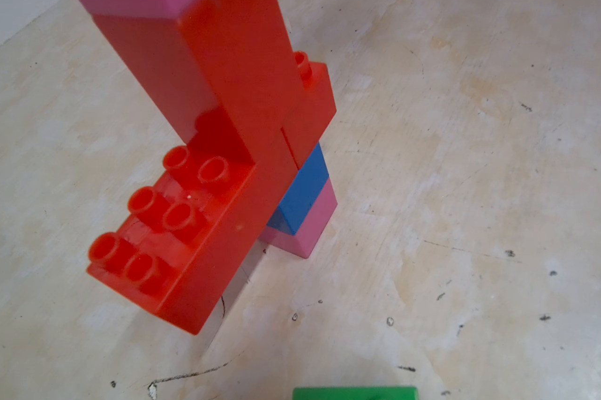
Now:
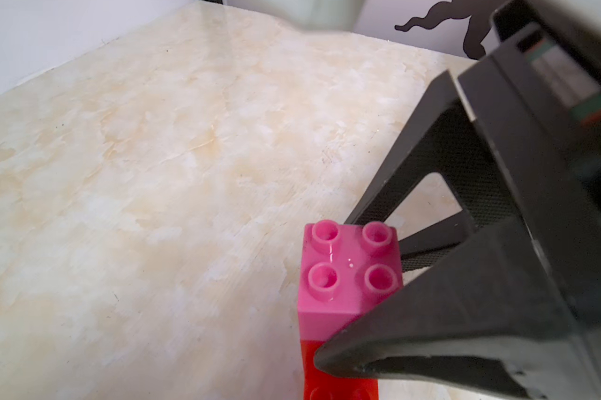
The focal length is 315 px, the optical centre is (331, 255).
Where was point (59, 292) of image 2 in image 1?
[1, 214]
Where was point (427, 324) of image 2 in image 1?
moved
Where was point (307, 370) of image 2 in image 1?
moved
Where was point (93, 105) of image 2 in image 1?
[64, 39]
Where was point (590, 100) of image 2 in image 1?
moved
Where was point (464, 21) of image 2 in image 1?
out of view
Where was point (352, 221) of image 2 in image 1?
moved
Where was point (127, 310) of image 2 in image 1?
[52, 224]
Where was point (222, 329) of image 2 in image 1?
hidden
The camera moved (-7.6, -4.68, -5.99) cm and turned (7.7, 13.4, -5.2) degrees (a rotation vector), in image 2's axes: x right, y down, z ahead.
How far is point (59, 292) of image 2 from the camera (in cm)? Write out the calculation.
In image 1: (1, 214)
Lens distortion: small
Corrected for the turn = (1, 214) rotated by (-7.7, -13.4, 5.2) degrees = (-193, 206)
Shift in x = -193 - 59 = -252 px
Pixels from centre = -193 - 331 = -524 px
Depth = (focal length * move right - pixels from centre * move ahead) / shift = (315 * (-7.6) - (-524) * (-5.99)) / (-252) = (-2394 - 3138.76) / (-252) = -5532.76 / (-252) = 22.0 cm
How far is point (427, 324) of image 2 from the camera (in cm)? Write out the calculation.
In image 1: it moved, so can't triangulate
Depth by eye ≈ 6.6 cm
